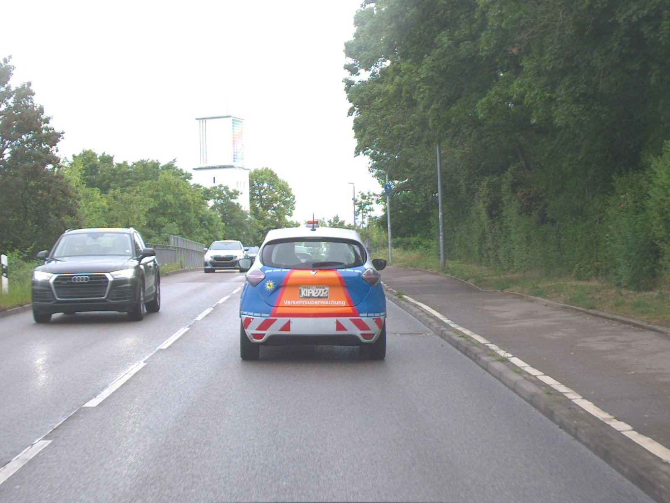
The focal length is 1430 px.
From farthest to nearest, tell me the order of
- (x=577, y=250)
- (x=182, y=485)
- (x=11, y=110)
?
(x=11, y=110) > (x=577, y=250) > (x=182, y=485)

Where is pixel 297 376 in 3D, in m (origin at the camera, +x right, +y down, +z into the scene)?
(-0.40, 1.34, 15.48)

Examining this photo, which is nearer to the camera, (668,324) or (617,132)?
(668,324)

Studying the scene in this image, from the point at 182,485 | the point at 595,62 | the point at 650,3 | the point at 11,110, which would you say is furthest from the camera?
the point at 11,110

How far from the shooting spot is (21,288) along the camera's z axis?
99.2 feet

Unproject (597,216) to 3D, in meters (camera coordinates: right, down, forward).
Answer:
(6.12, -0.80, 33.52)

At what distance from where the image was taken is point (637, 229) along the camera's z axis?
1039 inches

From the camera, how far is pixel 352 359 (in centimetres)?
1668

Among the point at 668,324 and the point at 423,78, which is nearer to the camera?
the point at 668,324

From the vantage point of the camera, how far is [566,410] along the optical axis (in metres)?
11.3

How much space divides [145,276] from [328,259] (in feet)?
33.1

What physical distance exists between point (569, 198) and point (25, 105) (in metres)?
15.8

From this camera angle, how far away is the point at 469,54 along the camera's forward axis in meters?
34.4

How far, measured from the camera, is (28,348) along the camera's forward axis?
18664 millimetres

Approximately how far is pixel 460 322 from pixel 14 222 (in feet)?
66.0

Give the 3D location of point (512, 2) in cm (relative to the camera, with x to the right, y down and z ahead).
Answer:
(330, -458, 2666)

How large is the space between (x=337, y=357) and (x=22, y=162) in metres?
25.9

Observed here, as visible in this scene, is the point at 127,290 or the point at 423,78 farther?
the point at 423,78

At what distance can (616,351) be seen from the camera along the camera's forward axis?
15998mm

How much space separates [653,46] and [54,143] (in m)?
21.5

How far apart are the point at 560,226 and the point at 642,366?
2214 centimetres

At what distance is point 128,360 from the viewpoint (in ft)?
54.5

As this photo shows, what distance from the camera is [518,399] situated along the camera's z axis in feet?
42.4
